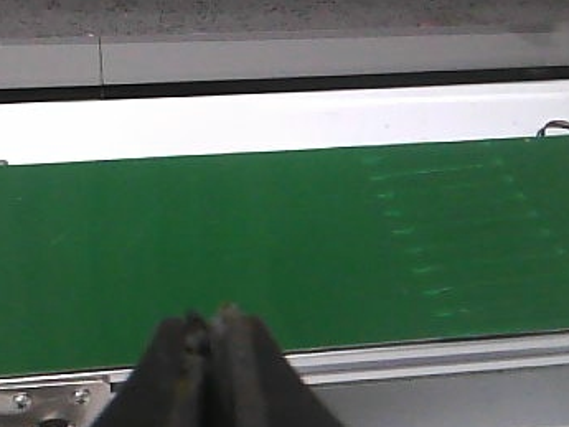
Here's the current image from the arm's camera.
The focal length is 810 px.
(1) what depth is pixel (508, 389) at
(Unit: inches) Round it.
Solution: 17 in.
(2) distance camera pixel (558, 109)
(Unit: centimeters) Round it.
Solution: 66 cm.
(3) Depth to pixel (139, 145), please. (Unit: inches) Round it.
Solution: 23 in.
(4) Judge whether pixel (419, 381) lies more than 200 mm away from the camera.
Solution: Yep.
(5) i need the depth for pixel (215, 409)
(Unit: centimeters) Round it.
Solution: 10 cm.
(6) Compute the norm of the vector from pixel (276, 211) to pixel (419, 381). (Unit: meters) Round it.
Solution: 0.12 m.
